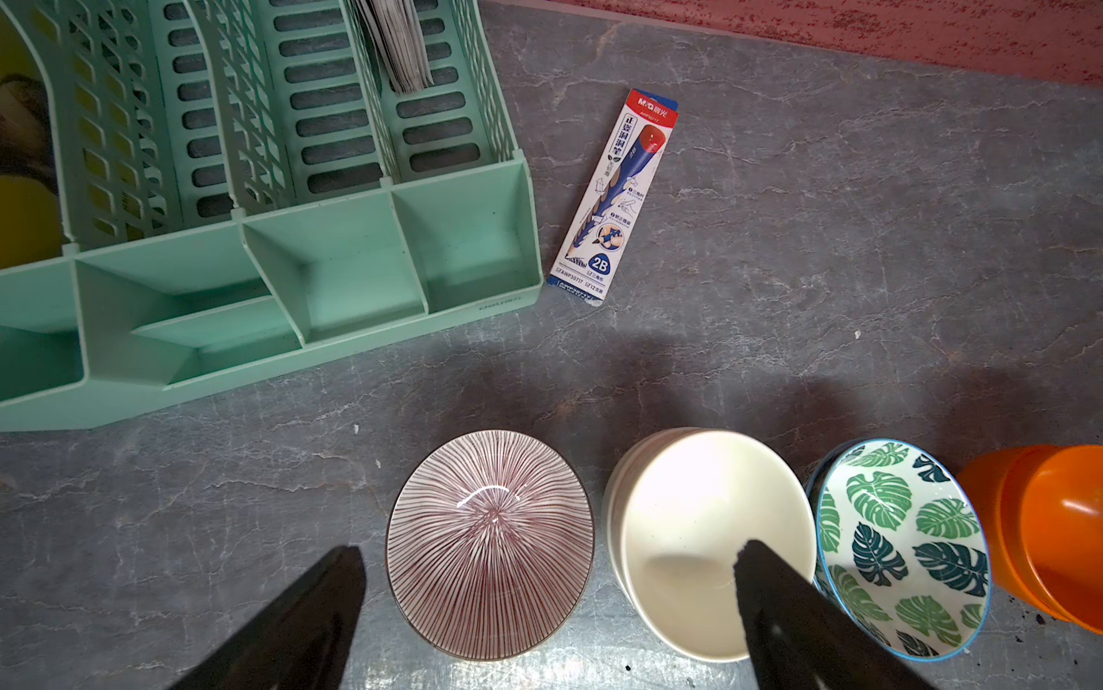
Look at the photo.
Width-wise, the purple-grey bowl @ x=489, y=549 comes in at 0.114 metres.
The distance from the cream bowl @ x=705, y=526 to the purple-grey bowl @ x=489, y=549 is 0.146 metres.
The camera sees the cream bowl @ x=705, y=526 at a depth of 0.264 metres.
